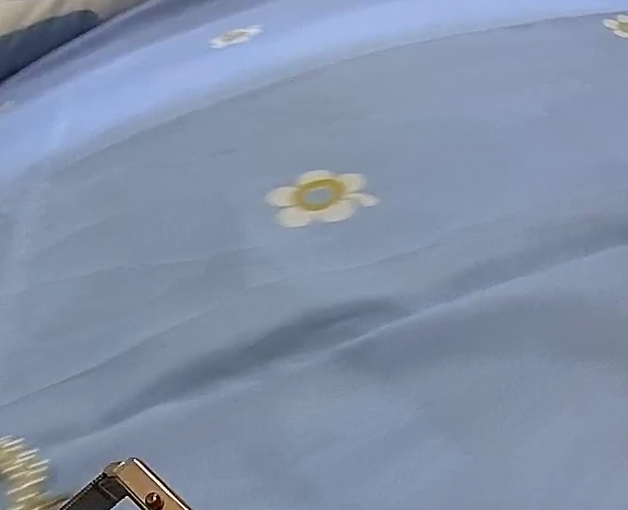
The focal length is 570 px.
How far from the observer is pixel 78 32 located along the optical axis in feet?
2.268

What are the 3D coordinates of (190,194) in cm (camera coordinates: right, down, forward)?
(-6.6, -3.5, 30.9)

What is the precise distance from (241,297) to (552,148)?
0.561 feet

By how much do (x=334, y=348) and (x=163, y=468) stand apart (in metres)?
0.073

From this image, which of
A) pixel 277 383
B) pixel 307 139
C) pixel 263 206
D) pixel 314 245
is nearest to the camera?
pixel 277 383

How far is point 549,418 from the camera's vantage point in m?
0.157

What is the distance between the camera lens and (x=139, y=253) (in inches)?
10.93

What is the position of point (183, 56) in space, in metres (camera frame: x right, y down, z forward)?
(-0.114, -0.196, 0.517)

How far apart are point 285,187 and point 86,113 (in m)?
0.283

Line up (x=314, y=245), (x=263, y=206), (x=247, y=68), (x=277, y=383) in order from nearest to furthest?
(x=277, y=383) < (x=314, y=245) < (x=263, y=206) < (x=247, y=68)

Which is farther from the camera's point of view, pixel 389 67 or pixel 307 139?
pixel 389 67

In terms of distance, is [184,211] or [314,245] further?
[184,211]

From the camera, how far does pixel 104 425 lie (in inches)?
7.81

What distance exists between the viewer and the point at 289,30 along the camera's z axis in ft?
1.623

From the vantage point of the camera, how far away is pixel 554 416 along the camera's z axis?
0.157 metres

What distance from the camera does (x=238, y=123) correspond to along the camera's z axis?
363 millimetres

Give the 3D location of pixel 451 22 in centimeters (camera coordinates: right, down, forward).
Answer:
(11.4, -19.4, 42.9)

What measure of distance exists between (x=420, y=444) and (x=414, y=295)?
64 mm

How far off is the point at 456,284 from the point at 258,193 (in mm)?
121

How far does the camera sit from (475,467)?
151mm

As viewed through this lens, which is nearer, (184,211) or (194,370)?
(194,370)

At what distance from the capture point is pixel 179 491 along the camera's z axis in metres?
0.168

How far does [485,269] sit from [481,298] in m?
0.016
